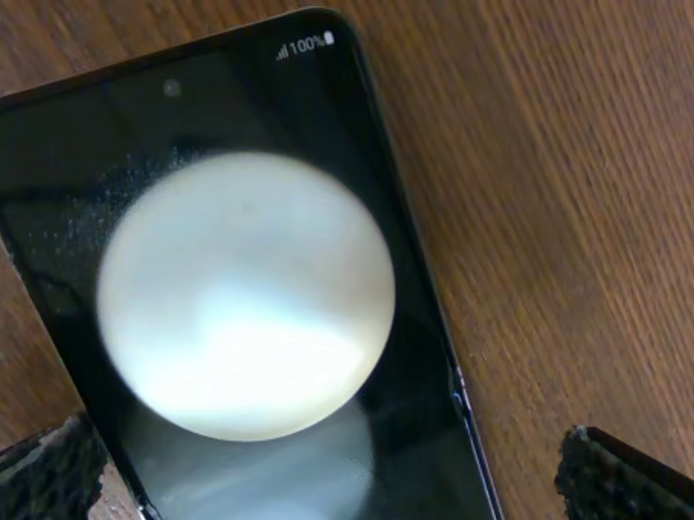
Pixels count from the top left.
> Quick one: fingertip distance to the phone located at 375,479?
3.0 cm
